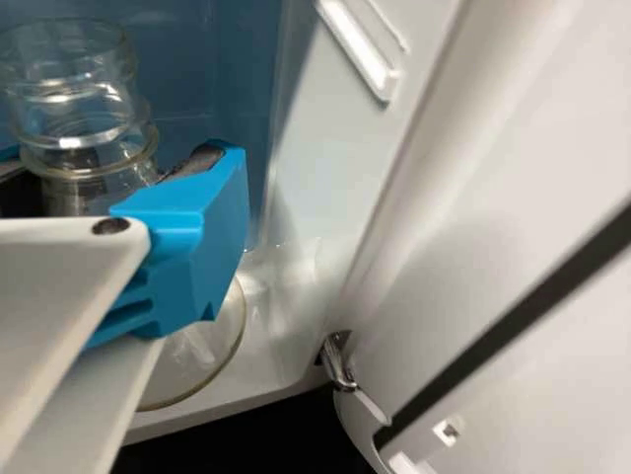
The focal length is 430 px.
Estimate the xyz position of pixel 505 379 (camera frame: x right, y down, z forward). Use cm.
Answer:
(5.5, 4.0, 12.3)

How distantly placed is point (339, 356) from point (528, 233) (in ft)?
0.371

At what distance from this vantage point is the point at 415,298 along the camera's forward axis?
0.130m

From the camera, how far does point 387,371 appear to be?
16.1 cm

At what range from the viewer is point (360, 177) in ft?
0.380

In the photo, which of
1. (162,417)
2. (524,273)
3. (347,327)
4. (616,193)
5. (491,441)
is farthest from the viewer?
(162,417)

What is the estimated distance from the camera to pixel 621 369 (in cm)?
9.6

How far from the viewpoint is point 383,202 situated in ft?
0.366

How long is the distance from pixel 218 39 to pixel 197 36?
0.018m

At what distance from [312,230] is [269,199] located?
5.7cm

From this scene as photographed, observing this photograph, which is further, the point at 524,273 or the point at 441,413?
the point at 441,413

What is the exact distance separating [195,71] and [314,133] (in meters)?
0.187

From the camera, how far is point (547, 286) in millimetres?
94

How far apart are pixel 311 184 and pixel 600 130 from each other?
9.5cm

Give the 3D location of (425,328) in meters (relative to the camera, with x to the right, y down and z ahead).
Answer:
(0.035, 0.028, 0.133)

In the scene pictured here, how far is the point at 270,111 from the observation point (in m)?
0.182

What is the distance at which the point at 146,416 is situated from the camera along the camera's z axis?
0.639 feet

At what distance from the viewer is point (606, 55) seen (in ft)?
0.223

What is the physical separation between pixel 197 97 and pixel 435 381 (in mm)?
253

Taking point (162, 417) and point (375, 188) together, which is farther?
point (162, 417)

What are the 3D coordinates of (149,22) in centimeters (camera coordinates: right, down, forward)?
(-9.8, -13.0, 26.3)

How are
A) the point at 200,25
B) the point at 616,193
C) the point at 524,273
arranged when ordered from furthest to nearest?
the point at 200,25
the point at 524,273
the point at 616,193
